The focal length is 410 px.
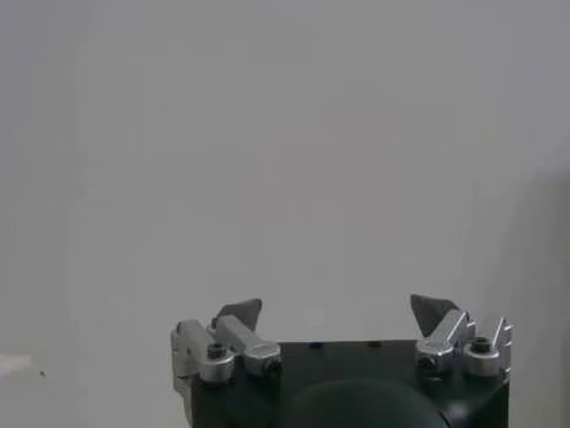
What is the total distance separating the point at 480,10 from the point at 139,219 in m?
0.67

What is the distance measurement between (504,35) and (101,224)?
726 mm

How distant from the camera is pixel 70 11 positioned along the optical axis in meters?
0.59

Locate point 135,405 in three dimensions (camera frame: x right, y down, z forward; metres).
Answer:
(-0.186, 0.239, 0.523)

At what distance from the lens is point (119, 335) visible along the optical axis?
53.5cm

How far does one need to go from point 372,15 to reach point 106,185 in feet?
1.59

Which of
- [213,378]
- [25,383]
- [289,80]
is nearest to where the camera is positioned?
[213,378]

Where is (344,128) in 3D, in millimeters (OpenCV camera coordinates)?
(92, -131, 617)

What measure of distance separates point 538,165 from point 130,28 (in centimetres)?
67.7

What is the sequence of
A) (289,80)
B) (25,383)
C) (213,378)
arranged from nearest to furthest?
(213,378) → (25,383) → (289,80)

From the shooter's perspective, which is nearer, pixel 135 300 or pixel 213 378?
pixel 213 378

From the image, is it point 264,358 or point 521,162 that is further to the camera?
point 521,162

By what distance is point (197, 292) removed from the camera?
554mm

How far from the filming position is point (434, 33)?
667 mm

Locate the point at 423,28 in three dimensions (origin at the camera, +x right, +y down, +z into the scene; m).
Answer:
(0.234, -0.313, 0.666)

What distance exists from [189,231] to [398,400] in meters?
0.48

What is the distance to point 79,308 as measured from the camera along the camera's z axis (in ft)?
1.76

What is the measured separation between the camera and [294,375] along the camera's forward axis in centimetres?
14.0

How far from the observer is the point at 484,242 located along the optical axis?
2.026 ft

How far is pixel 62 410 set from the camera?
1.686 feet

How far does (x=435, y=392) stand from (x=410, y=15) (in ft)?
2.26

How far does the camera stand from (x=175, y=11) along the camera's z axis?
0.60m
